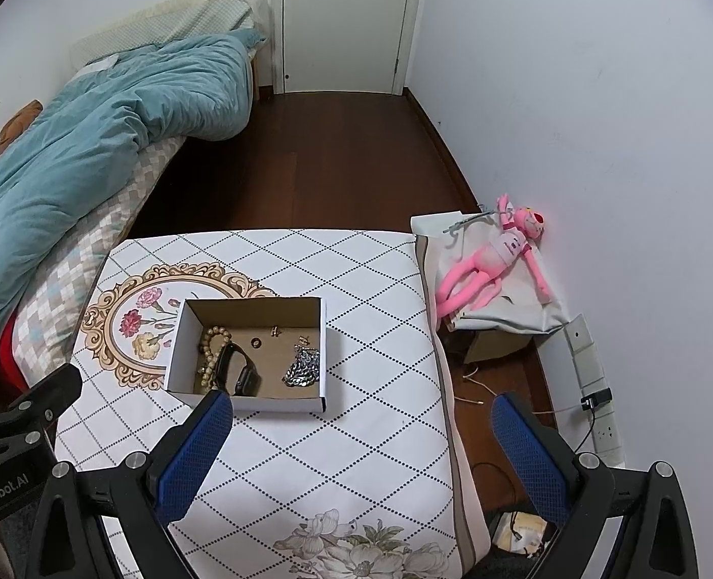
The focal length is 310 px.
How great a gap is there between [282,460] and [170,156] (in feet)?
2.823

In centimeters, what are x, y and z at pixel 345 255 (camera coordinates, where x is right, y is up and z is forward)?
(-1.7, 5.4, 49.0)

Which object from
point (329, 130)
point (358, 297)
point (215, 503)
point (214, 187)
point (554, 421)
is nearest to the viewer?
point (215, 503)

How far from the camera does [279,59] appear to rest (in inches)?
65.83

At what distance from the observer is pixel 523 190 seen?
0.840 metres

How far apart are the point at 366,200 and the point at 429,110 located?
87.9 centimetres

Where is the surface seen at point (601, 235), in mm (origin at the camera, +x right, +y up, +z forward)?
(557, 131, 545)

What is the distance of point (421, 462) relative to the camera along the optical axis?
1.055 ft

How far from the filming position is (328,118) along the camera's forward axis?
1.666 meters

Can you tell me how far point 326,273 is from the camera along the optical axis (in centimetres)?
46.9

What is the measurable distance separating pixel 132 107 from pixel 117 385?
64.1cm

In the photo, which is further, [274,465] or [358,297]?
[358,297]

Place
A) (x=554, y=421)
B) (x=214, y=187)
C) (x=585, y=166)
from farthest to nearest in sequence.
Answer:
1. (x=214, y=187)
2. (x=554, y=421)
3. (x=585, y=166)

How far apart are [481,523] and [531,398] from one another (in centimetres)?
63.1

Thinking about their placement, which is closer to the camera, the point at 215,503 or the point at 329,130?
the point at 215,503

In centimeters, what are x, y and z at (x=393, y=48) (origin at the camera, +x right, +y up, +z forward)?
(24.5, 166.3, 166.4)

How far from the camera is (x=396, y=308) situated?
0.441 meters

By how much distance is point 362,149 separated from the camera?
1.465 metres

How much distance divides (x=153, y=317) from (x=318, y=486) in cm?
33.8

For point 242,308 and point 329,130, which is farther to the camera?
point 329,130

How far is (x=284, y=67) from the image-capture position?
5.689 ft

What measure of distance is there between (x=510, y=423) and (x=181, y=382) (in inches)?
13.75

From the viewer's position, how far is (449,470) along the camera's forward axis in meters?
0.322
